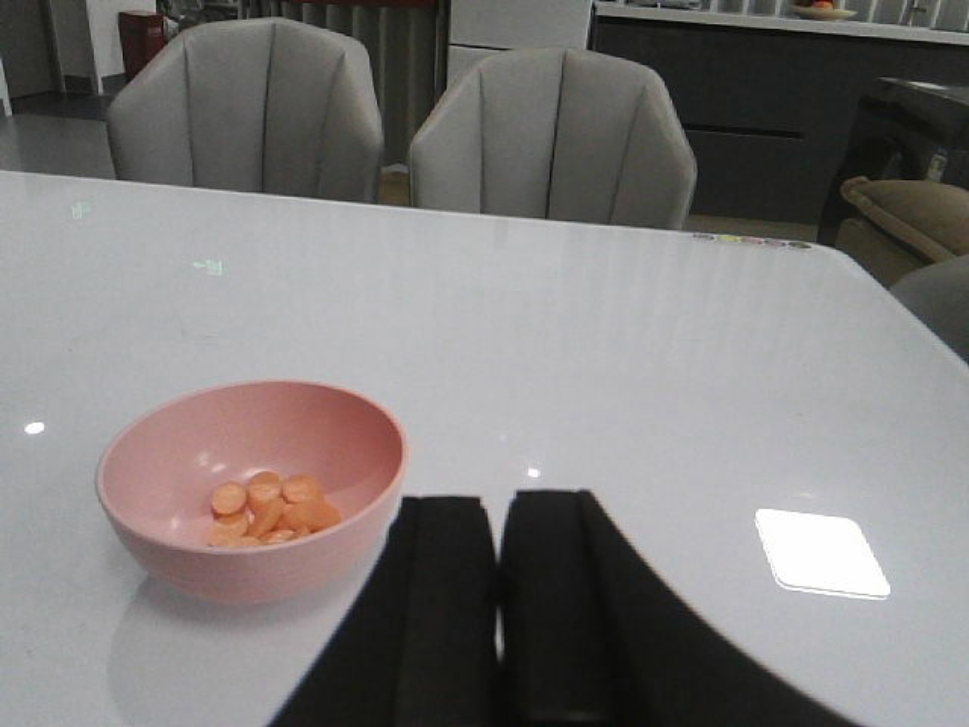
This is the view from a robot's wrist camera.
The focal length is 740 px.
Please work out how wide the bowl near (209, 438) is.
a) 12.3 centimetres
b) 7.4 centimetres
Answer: a) 12.3 centimetres
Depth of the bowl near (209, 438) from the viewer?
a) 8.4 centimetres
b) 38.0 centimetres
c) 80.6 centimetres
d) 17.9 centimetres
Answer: b) 38.0 centimetres
